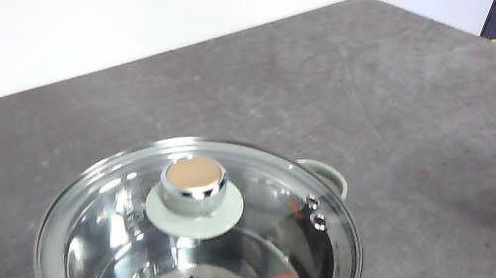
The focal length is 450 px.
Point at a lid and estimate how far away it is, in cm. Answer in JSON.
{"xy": [109, 257], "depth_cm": 41.2}
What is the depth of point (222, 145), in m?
0.42
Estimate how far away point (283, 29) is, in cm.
94.7
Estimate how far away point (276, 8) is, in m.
0.99
